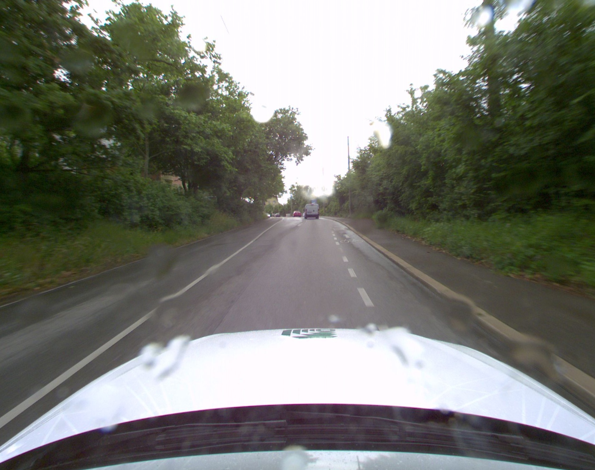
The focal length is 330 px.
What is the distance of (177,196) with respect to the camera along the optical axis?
1989cm

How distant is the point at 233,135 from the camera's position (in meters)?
25.9

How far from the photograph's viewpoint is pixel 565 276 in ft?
17.3

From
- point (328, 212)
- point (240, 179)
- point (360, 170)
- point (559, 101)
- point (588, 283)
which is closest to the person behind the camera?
point (588, 283)

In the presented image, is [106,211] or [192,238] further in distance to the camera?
[192,238]

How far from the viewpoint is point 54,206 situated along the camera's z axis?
34.7ft

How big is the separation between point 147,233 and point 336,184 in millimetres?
44508

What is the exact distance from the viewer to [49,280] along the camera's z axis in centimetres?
795

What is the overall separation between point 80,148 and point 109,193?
5.62m

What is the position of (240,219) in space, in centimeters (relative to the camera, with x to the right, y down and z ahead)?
(-559, -161, 3250)

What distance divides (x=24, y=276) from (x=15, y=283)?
214 mm

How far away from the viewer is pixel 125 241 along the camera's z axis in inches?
481

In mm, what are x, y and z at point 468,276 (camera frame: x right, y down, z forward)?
(3220, 753, 6223)

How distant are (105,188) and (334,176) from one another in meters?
44.6

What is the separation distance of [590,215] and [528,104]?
2.30m

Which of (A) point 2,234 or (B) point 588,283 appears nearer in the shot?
(B) point 588,283

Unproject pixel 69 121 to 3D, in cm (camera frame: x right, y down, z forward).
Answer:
(-580, -287, 824)

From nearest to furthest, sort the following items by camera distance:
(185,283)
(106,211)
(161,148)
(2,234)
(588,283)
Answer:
1. (588,283)
2. (185,283)
3. (2,234)
4. (106,211)
5. (161,148)

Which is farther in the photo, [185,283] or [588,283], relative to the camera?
[185,283]

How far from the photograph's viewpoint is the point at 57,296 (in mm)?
6987

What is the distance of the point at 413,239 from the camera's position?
12396 mm

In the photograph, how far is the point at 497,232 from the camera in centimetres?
739

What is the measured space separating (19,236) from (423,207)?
13.8m
